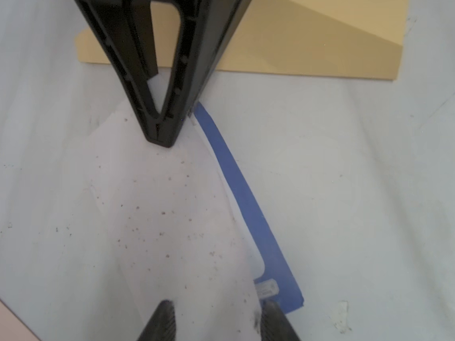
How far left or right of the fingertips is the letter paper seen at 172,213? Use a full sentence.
The left-right offset of the letter paper seen at 172,213 with respect to the end effector is 0.029 m left.

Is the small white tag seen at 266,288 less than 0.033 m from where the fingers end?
no

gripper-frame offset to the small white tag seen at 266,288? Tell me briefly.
Go 0.024 m right, 0.029 m down and 0.035 m forward.

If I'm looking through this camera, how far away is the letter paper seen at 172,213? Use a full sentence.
The distance from the camera to the letter paper seen at 172,213 is 0.166 m.

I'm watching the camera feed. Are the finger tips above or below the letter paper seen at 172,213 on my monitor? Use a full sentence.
In the image, the finger tips are below the letter paper seen at 172,213.

